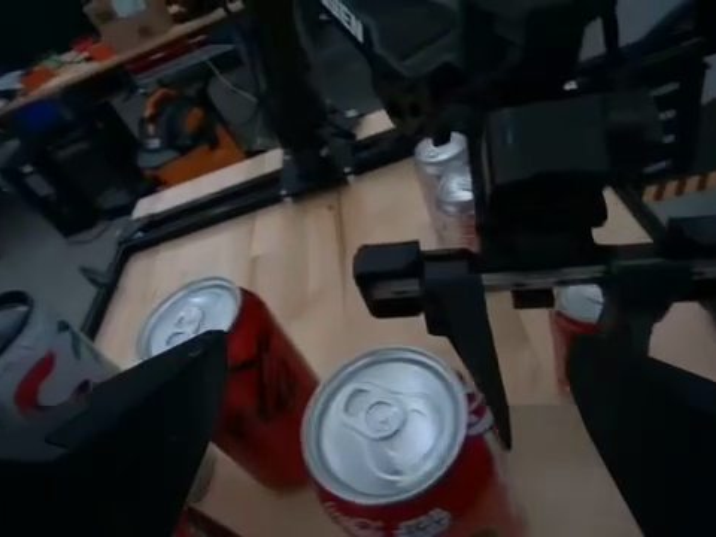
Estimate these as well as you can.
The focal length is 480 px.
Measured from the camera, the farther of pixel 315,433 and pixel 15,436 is pixel 315,433.
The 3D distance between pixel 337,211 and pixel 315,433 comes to 57.2 centimetres.
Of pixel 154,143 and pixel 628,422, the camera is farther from pixel 154,143.
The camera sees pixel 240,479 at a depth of 29.6 centimetres.
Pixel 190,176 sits 221.2 centimetres from the camera.
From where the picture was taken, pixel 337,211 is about 71.8 centimetres away.
